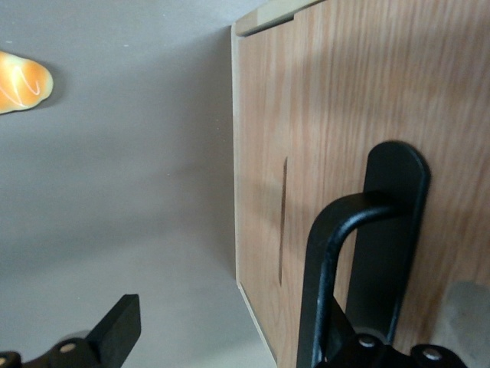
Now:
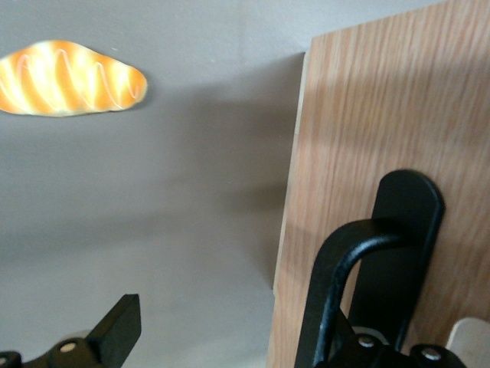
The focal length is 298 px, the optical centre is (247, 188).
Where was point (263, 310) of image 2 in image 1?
[230, 302]
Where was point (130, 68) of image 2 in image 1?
[26, 62]
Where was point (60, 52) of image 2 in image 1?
out of view
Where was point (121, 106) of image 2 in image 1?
[24, 104]
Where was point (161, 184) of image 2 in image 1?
[93, 183]
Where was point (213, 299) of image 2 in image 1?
[174, 295]
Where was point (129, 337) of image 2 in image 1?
on the gripper
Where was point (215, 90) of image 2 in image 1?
[135, 77]
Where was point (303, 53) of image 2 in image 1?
[229, 26]
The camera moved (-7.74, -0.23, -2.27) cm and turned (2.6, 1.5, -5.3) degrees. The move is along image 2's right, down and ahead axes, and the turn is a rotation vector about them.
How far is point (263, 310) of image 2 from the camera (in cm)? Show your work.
Same point in image 1: (230, 302)
Lens distortion: small
Without the rotation = (230, 302) rotated by (-2.6, -1.5, 5.3) degrees = (210, 316)
Disparity in x = 210 - 263 = -53 px
Pixels from centre = 210 - 247 = -37 px
Depth = (focal length * move right - pixels from centre * move ahead) / disparity = (298 * (-7.74) - (-37) * (-2.27)) / (-53) = (-2306.52 - 83.99) / (-53) = -2390.51 / (-53) = 45.1 cm
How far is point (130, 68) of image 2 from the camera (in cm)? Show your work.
Same point in image 1: (26, 62)
Lens distortion: small
Without the rotation = (26, 62) rotated by (-2.6, -1.5, 5.3) degrees = (30, 55)
Disparity in x = 30 - 130 = -100 px
Pixels from centre = 30 - 247 = -217 px
Depth = (focal length * move right - pixels from centre * move ahead) / disparity = (298 * (-7.74) - (-217) * (-2.27)) / (-100) = (-2306.52 - 492.59) / (-100) = -2799.11 / (-100) = 28.0 cm
